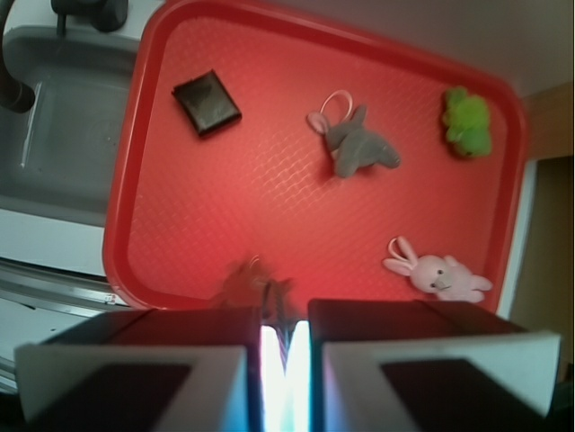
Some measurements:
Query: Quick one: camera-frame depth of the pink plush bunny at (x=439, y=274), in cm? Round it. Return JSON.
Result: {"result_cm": 29}
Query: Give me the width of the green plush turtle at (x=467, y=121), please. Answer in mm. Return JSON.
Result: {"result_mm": 48}
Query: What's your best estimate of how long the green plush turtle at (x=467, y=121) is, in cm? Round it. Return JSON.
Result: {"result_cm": 7}
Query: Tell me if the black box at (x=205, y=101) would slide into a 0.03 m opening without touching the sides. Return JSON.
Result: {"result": false}
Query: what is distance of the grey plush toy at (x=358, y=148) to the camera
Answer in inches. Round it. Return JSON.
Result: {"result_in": 10}
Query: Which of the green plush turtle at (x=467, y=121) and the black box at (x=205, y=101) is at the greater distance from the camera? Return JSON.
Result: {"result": "green plush turtle"}
